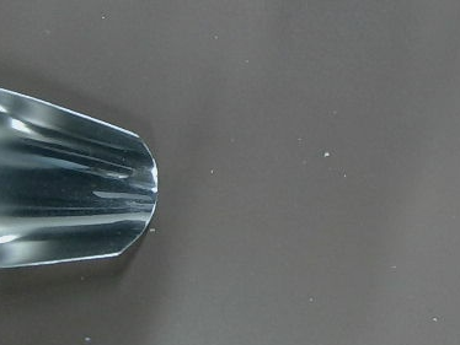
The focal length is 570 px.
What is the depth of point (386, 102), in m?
0.36
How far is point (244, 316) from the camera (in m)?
0.34
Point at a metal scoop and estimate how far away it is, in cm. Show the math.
Pixel: (10, 179)
Opposite edges: (25, 96), (25, 264)
Size in the image = 264 − 96 = 168 px
Physical size ≈ 9.4 cm
Distance from the camera = focal length × physical size ÷ size in the image = 570 × 9.4 ÷ 168 = 31.9 cm
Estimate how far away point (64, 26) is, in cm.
34.7
